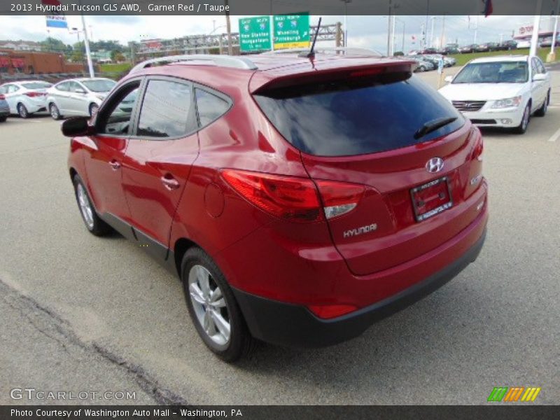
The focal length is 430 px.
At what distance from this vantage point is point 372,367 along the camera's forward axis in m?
2.58

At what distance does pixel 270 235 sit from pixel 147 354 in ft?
4.47

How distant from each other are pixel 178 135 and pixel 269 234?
1.07m

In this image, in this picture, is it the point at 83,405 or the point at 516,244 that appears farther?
the point at 516,244

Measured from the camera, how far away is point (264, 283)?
2.13 m

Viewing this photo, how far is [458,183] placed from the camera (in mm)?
2504

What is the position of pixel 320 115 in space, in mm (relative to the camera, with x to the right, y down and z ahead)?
(204, -478, 2201)

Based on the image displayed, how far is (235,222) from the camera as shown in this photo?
2162 mm

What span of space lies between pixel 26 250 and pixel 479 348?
4.31 metres

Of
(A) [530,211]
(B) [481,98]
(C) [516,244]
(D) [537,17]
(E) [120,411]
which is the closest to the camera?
(E) [120,411]

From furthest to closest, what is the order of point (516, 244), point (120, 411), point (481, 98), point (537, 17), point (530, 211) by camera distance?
point (537, 17) > point (481, 98) > point (530, 211) > point (516, 244) > point (120, 411)

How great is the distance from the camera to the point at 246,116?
88.7 inches

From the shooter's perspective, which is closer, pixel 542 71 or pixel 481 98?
pixel 481 98

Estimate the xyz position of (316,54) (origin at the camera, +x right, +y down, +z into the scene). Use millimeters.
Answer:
(256, -1106, 3078)

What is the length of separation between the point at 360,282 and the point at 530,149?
719 centimetres

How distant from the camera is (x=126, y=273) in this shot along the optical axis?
390 cm

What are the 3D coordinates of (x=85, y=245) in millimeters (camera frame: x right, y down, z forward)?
(-2053, 372, 4566)

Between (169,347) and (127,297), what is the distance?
0.84 metres

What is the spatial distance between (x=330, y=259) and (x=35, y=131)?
49.7 ft

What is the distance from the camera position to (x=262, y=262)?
2.11 m

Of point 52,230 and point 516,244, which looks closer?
point 516,244

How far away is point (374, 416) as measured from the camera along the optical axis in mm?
2230

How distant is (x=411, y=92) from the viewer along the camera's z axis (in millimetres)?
2623
